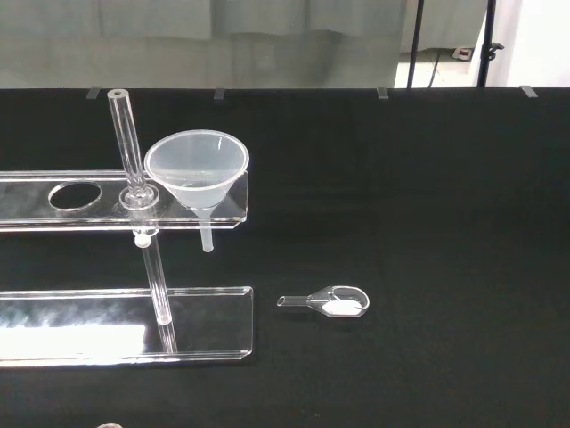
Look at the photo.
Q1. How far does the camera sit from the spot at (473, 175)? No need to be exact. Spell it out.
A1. Thirty-three inches

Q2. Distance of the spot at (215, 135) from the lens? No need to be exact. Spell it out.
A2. Twenty inches

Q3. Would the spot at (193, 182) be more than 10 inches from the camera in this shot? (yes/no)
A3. Yes

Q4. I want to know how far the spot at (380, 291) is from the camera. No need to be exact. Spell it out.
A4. Twenty-six inches

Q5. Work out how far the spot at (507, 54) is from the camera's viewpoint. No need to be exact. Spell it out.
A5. Fifty-two inches

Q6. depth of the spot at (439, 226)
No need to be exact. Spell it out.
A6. Thirty inches

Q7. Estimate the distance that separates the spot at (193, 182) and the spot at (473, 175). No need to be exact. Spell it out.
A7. Twenty inches

